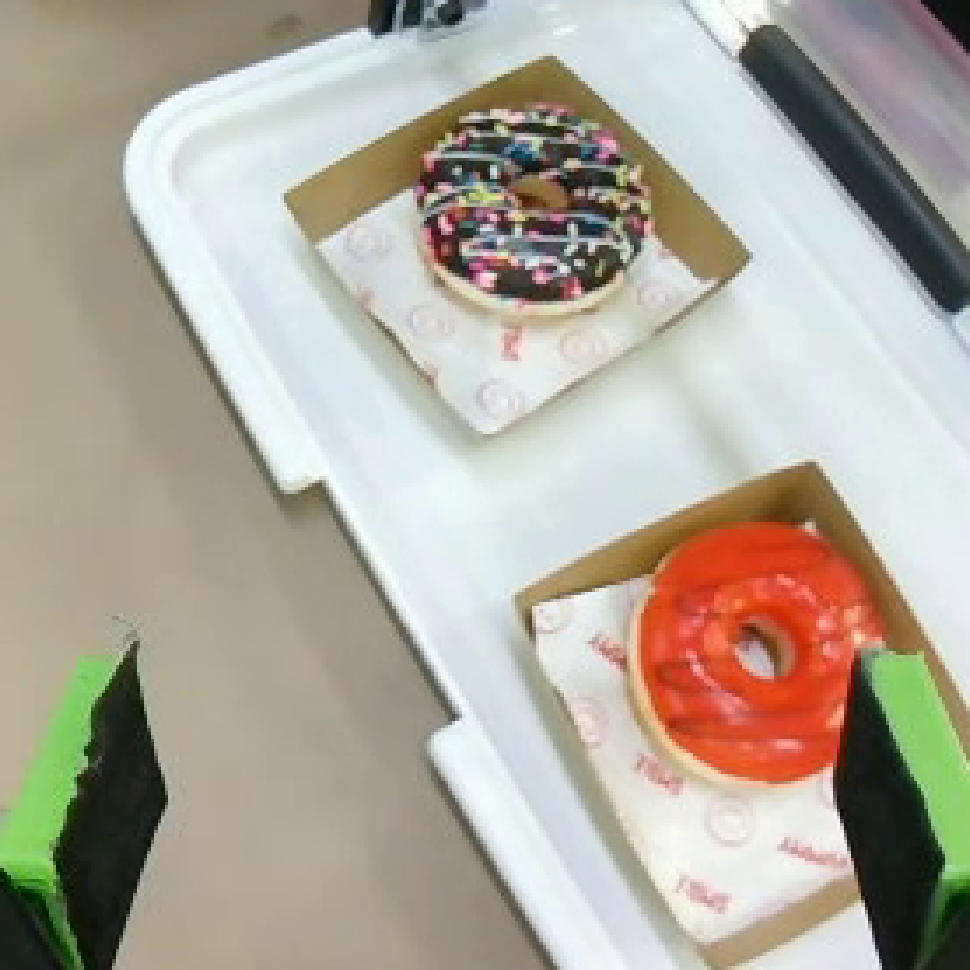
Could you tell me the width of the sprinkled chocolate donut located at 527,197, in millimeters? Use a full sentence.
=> In reality, the sprinkled chocolate donut located at 527,197 is 91 millimeters wide.
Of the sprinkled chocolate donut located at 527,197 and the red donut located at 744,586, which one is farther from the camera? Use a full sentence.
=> Between the red donut located at 744,586 and the sprinkled chocolate donut located at 527,197, the greater distance from the camera belongs to the sprinkled chocolate donut.
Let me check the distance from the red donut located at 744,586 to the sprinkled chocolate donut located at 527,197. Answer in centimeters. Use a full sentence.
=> distance from the red donut located at 744,586 to the sprinkled chocolate donut located at 527,197 is roughly 17.3 centimeters
